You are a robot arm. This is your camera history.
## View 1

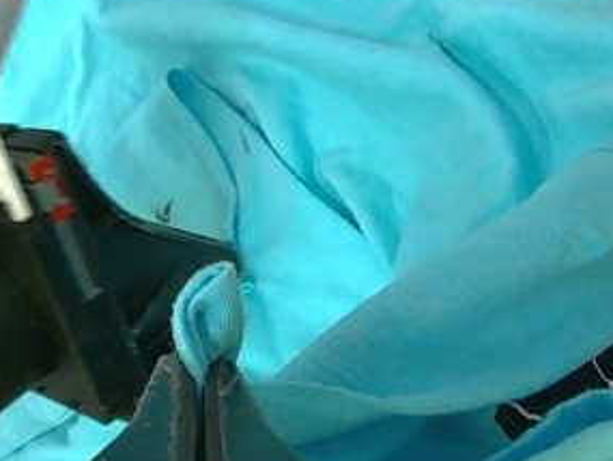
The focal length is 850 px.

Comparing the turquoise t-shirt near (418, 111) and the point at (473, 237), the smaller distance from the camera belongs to the point at (473, 237).
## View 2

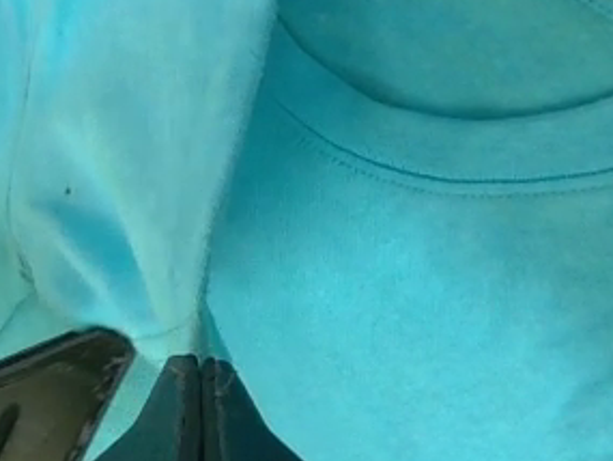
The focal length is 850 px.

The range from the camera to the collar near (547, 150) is 21 cm.
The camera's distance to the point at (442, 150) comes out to 22 cm.
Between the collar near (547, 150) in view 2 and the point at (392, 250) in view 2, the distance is 5 cm.
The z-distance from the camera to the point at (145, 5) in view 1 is 39 cm.
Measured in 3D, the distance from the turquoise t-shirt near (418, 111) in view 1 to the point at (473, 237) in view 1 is 8 cm.
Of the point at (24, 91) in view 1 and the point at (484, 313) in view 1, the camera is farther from the point at (24, 91) in view 1.
